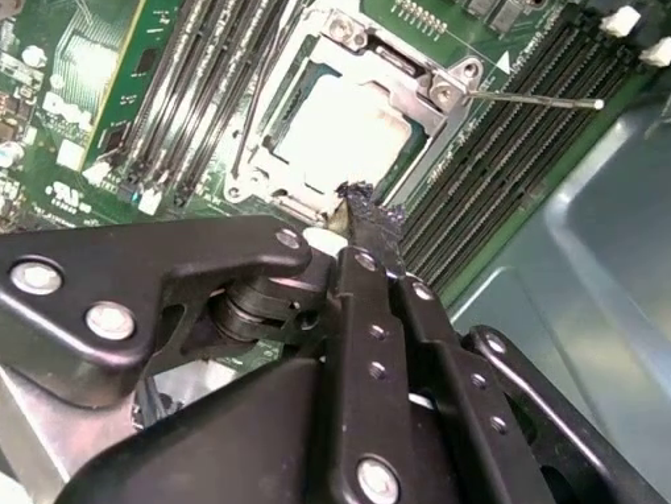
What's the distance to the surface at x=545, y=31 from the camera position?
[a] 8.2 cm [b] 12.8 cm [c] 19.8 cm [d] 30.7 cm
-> [c] 19.8 cm
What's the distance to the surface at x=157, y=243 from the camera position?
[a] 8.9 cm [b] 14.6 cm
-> [a] 8.9 cm
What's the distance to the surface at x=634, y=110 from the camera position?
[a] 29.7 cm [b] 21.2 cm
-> [b] 21.2 cm
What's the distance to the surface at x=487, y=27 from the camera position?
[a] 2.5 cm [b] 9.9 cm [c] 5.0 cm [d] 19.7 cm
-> [d] 19.7 cm
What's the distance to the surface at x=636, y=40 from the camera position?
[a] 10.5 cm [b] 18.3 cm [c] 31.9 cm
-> [b] 18.3 cm
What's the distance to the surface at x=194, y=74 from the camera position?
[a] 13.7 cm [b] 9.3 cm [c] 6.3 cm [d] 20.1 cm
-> [d] 20.1 cm
